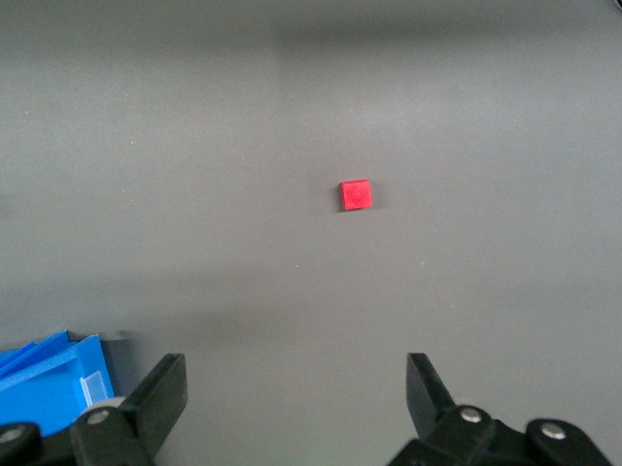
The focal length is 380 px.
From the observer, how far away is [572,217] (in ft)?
1.814

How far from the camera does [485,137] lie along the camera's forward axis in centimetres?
53.0

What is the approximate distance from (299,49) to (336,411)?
0.551 m

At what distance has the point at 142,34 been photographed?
50.1 cm

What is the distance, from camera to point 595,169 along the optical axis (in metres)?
0.540

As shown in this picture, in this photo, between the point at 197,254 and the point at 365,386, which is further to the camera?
the point at 365,386

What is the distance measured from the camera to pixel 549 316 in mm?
582

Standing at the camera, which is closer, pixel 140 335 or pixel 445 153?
pixel 445 153

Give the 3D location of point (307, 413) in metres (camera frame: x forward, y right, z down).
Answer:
(0.610, -0.010, 0.292)

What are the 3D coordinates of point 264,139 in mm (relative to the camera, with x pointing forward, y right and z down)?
(528, -68, -134)

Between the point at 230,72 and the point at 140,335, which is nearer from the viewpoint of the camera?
the point at 230,72

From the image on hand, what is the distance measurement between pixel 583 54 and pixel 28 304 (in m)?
0.884

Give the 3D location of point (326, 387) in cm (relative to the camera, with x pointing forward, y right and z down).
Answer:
(60.2, 2.0, 24.6)

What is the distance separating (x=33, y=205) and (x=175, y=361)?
0.546m

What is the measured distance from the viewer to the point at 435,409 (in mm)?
112

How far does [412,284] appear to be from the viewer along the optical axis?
57.1cm

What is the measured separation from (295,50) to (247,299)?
362mm

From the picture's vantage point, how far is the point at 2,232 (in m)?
0.551

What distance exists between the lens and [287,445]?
62.1 cm

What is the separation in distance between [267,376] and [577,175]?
556mm

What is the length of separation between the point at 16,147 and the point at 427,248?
609 millimetres
